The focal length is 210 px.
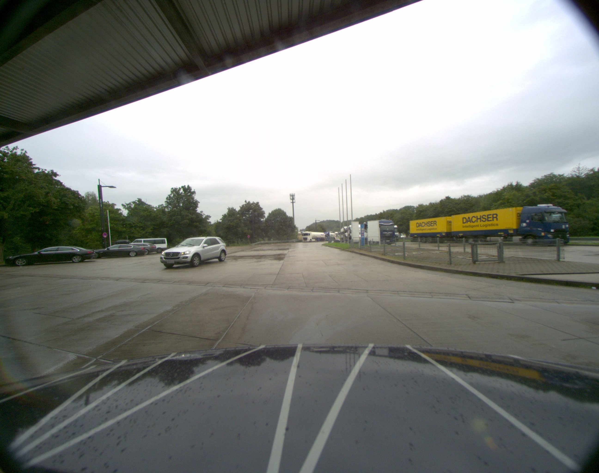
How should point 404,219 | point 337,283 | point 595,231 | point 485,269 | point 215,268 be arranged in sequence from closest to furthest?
point 337,283
point 485,269
point 215,268
point 595,231
point 404,219

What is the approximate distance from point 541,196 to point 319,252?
39.9 metres

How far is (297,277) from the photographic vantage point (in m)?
8.67

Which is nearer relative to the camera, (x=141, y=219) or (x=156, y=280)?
(x=156, y=280)

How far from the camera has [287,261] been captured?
14325mm

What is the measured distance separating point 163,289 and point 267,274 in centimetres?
392

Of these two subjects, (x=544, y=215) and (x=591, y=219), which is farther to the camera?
(x=591, y=219)

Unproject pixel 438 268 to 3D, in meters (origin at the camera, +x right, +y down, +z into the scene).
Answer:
(5.86, 1.25, 8.90)

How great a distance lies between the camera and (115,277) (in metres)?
9.83

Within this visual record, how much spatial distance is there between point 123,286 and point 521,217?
32636 mm

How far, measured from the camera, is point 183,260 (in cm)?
1127

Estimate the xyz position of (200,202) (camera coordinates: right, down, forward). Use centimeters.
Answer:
(-2185, -785, 4598)

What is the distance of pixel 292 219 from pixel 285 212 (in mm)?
3265

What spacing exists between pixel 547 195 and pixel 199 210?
6558cm

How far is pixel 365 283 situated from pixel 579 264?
1071 centimetres

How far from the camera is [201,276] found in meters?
9.50

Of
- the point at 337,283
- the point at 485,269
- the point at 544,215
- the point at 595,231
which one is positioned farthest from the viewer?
the point at 595,231

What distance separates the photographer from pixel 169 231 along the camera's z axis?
4095 centimetres

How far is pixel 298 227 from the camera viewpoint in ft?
232

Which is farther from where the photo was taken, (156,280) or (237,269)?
(237,269)

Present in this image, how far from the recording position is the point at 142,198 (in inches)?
2976

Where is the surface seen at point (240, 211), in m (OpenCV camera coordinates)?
(-16.02, -7.18, 55.84)

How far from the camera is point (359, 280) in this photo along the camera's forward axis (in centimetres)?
769
